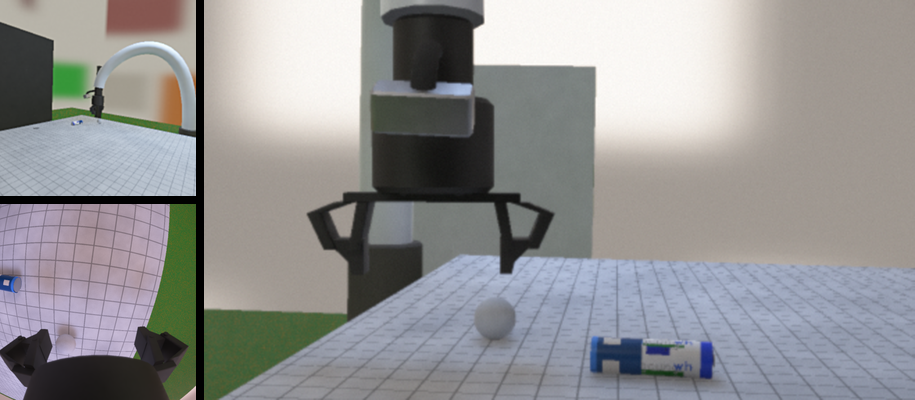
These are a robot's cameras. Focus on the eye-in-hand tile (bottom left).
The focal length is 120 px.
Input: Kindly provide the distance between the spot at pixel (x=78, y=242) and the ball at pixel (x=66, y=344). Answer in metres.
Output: About 0.126 m apart.
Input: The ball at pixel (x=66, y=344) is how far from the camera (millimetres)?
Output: 139 mm or so.
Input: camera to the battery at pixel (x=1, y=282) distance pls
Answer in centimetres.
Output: I'd say 11.0 cm.
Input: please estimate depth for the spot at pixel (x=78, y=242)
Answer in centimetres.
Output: I'd estimate 11.9 cm.
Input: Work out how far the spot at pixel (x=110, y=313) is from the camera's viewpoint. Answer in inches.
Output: Roughly 6.0 in.
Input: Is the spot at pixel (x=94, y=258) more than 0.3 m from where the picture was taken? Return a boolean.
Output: false
